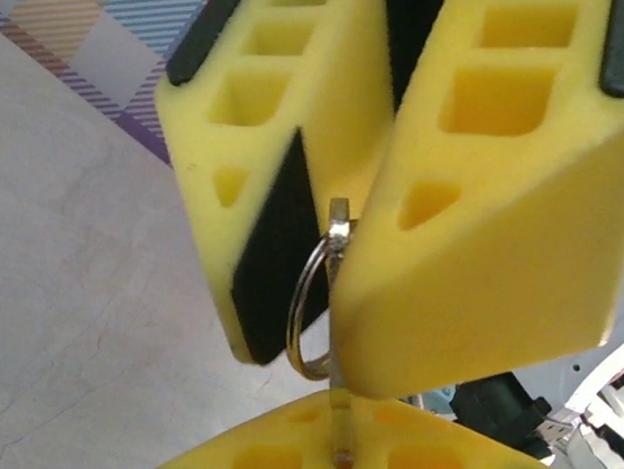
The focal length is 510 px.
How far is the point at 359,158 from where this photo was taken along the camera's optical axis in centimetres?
7.8

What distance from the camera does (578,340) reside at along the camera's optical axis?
0.192ft

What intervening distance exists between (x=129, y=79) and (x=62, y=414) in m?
0.500

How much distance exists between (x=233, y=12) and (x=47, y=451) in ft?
0.902

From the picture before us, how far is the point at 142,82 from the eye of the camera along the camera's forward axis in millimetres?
681

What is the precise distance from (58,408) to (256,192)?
0.295 m

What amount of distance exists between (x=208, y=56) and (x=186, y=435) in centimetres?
31.8

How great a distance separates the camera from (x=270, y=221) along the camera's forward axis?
0.056 m

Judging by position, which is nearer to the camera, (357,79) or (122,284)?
(357,79)

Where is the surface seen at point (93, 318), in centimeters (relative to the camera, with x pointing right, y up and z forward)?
(-15.1, -5.8, 36.4)

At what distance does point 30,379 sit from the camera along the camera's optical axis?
299mm

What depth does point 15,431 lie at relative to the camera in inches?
10.68

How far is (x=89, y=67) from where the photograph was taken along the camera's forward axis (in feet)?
2.223

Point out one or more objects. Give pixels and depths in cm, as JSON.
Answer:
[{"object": "key", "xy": [340, 222], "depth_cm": 6.6}]

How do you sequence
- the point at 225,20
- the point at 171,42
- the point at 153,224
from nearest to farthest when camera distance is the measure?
the point at 225,20 → the point at 153,224 → the point at 171,42

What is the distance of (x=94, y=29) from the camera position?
0.660 meters

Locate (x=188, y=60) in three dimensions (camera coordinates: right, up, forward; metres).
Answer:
(-0.018, 0.025, 0.074)

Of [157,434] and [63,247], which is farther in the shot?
[63,247]
